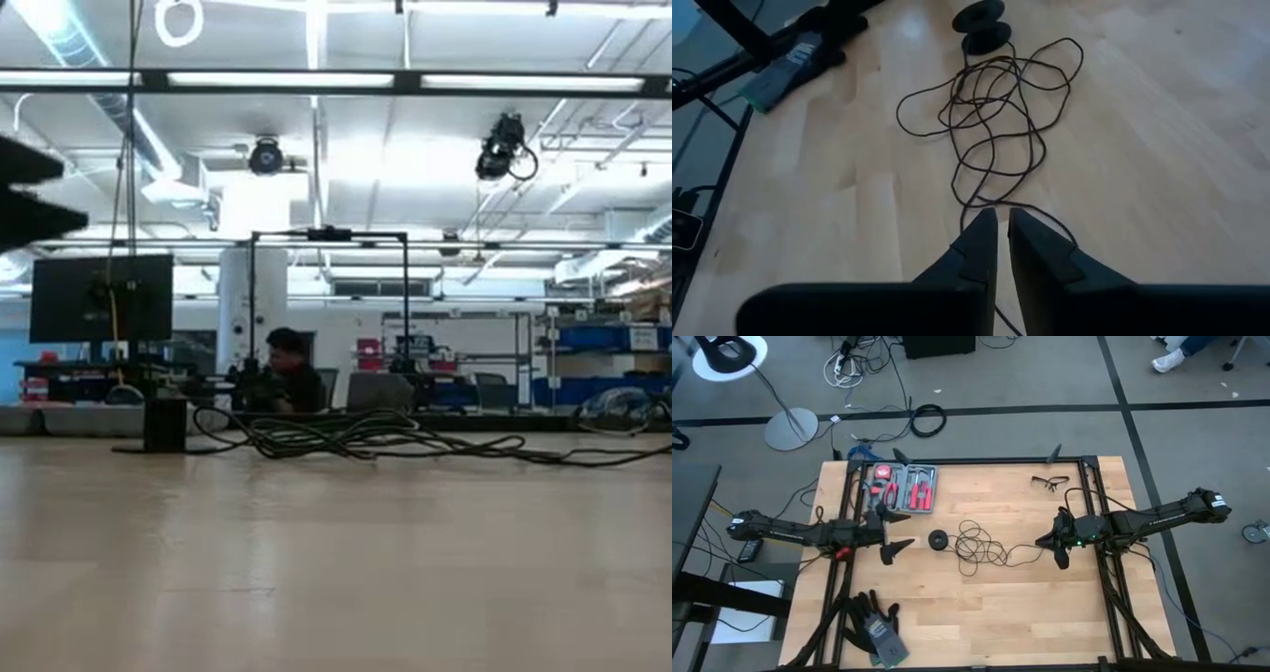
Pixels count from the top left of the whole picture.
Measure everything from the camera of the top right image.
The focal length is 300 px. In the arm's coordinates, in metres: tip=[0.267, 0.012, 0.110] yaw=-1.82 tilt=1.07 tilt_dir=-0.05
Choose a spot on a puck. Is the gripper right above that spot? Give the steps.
Puck: pixel (984, 40)
Going straight down, the gripper lands at: (1050, 304)
Gap right in the image ≈ -0.030 m
Gap up in the image ≈ 0.304 m
Image right, in the arm's axes = (cos(yaw), sin(yaw)) = (cos(-1.82), sin(-1.82)) = (-0.247, -0.969)
Image up, in the arm's axes = (-sin(yaw), cos(yaw)) = (0.969, -0.247)
Move = gap right · image right + gap up · image up = -0.030 · (-0.247, -0.969) + 0.304 · (0.969, -0.247) = (0.302, -0.046) m
New position = tip + move = (0.267, 0.012) + (0.302, -0.046) = (0.569, -0.034) m
Length of the move = √(0.302² + (-0.046)²) = 0.305 m
Lined up (within 0.02 m)? 0.305 ≥ 0.02, so no
